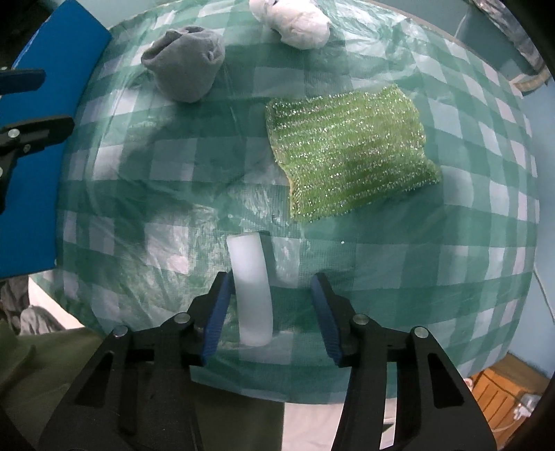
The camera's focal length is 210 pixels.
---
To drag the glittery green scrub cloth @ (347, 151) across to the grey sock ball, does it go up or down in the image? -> up
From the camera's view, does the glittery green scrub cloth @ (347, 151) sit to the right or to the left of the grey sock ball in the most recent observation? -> right
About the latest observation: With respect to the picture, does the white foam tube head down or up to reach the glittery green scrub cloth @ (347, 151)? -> up
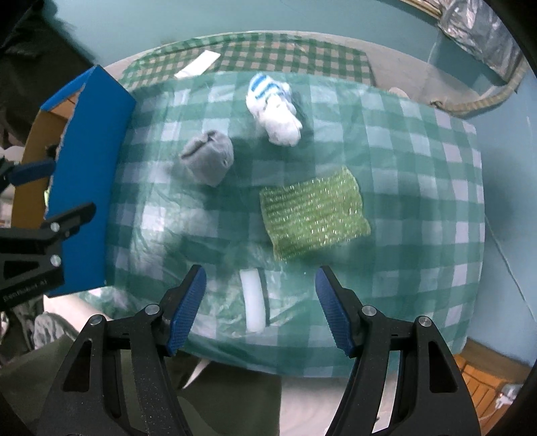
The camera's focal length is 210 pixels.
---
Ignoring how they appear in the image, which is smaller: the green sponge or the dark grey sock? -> the dark grey sock
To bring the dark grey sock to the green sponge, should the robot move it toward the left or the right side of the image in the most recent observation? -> right
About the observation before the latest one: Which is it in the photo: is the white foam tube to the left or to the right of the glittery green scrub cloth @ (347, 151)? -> left
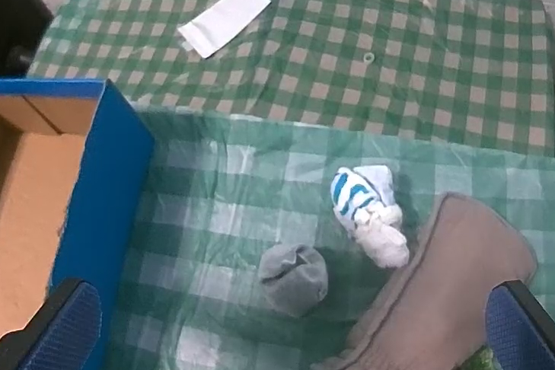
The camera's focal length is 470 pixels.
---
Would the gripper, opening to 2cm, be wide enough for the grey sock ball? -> no
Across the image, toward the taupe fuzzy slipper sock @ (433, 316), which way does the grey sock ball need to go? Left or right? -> right
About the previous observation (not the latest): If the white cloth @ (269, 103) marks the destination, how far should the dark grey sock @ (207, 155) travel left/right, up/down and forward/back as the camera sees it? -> right: 6cm, up: 6cm, forward: 0cm
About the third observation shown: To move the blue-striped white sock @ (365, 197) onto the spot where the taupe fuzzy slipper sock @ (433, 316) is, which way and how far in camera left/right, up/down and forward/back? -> right: 4cm, down: 8cm, back: 6cm
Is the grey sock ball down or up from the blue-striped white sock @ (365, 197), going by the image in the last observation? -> down
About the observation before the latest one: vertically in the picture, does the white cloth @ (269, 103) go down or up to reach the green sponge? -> down
